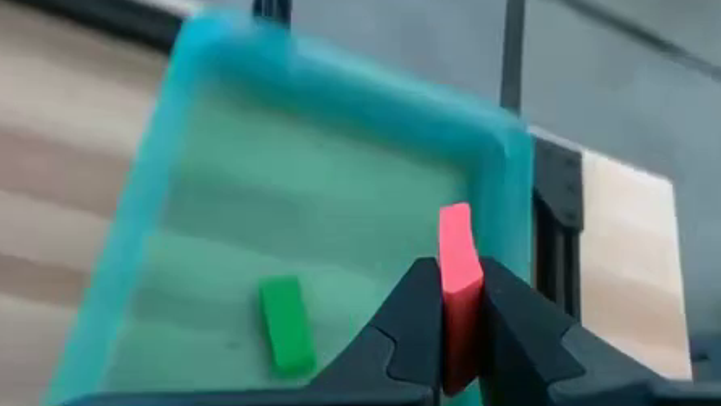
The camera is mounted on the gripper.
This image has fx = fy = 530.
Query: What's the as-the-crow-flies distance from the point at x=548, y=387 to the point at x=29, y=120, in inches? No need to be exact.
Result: That's roughly 11in.
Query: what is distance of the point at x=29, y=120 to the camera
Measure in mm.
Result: Roughly 273mm from the viewpoint.
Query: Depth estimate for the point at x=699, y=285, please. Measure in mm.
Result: Maybe 1521mm.
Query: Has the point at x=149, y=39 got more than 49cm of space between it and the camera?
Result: no
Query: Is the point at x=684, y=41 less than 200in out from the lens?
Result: yes
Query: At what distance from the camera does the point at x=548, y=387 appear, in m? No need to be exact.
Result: The camera is 0.06m from the point at x=548, y=387.
